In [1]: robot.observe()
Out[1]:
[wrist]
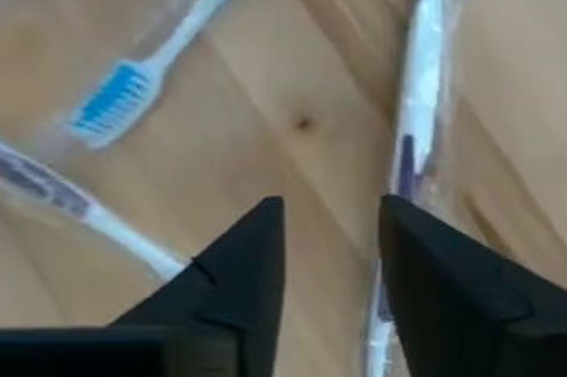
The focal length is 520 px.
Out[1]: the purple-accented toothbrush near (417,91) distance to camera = 16.4 cm
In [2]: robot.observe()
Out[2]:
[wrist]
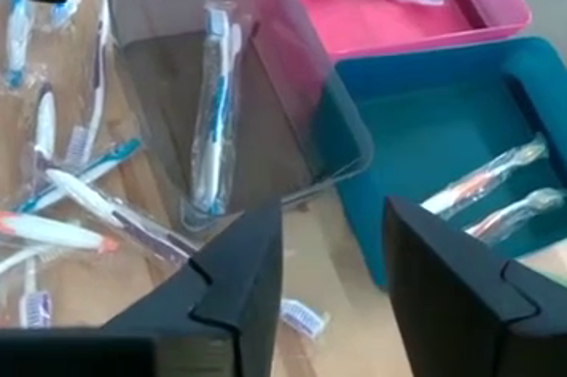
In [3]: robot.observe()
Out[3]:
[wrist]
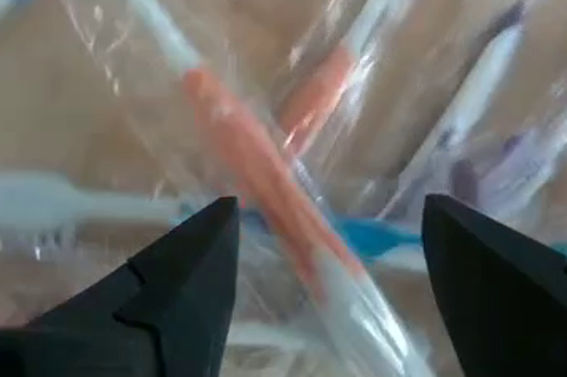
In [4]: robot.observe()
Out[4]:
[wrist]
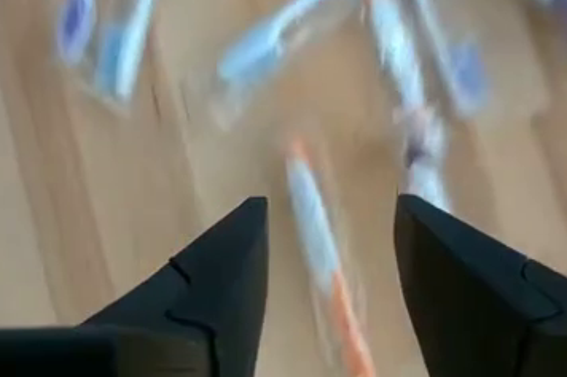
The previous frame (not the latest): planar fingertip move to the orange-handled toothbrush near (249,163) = 2.1 cm to the left, 0.8 cm up
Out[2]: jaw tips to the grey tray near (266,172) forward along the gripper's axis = 28.1 cm
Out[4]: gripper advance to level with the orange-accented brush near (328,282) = 9.6 cm
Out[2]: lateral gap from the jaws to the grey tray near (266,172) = 3.3 cm to the left
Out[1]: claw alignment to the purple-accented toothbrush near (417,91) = 2.8 cm to the right, 1.1 cm up
